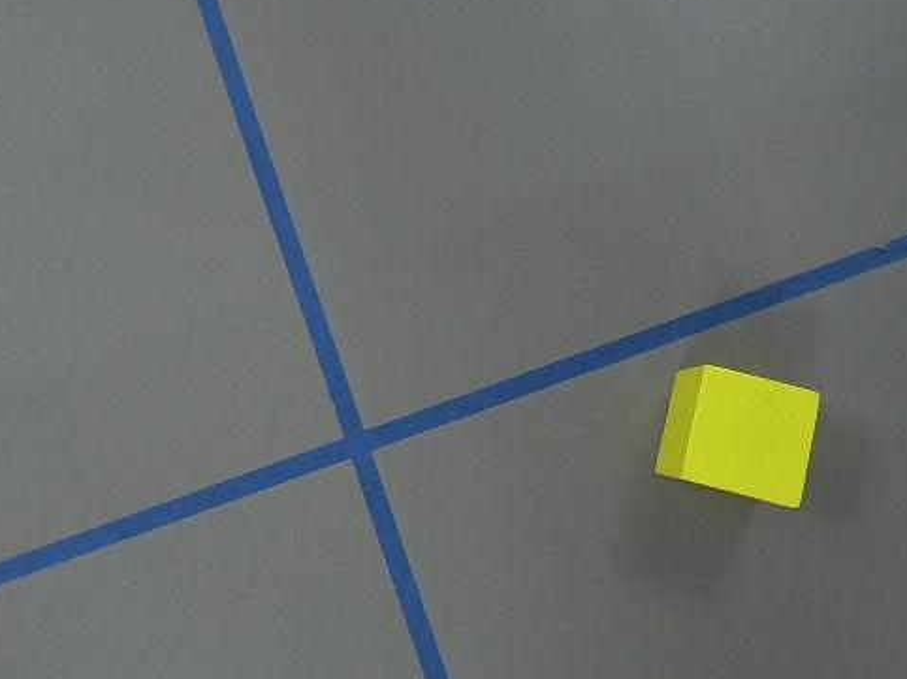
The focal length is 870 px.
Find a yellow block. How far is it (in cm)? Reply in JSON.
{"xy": [736, 429], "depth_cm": 36.3}
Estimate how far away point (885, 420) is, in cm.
41.1
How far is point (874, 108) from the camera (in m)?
0.429
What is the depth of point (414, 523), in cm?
41.0
